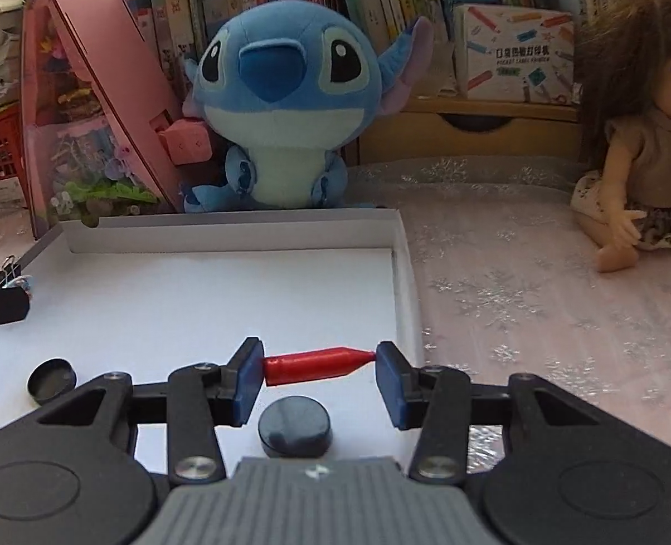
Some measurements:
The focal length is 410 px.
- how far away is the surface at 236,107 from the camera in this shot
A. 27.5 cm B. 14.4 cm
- A
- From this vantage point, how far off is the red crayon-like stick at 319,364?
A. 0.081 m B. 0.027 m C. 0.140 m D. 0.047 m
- C
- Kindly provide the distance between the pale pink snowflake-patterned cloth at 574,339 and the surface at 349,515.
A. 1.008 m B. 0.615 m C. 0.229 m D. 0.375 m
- C
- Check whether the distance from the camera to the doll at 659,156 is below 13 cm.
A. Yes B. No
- B
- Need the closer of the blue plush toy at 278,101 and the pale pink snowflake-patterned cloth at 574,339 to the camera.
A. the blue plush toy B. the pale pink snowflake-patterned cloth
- B
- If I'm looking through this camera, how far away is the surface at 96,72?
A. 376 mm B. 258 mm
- B
